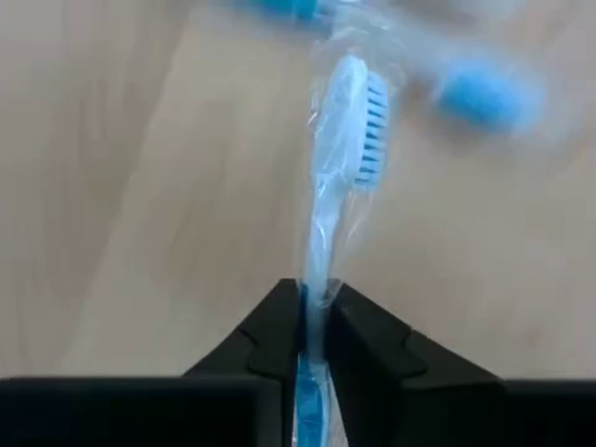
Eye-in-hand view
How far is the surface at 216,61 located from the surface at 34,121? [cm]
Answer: 6.0
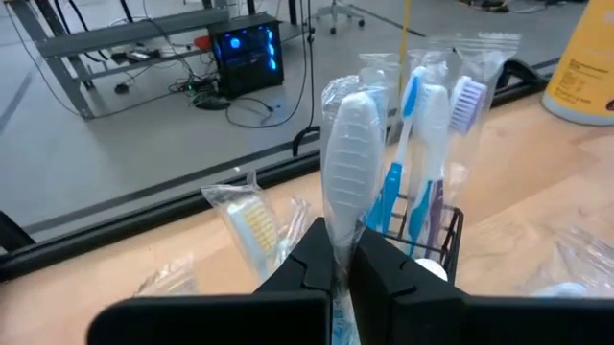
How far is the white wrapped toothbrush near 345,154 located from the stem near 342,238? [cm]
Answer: 2.3
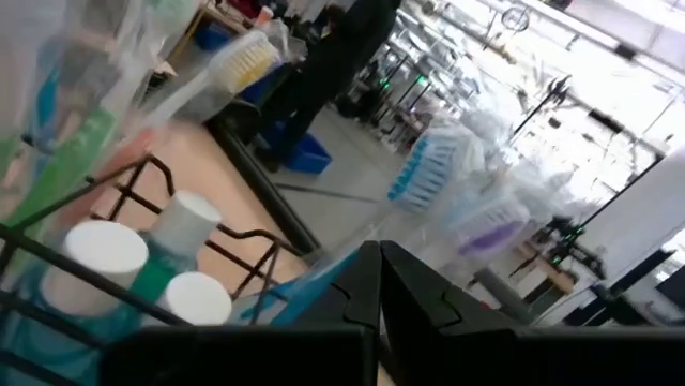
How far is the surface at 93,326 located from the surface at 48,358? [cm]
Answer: 2.1
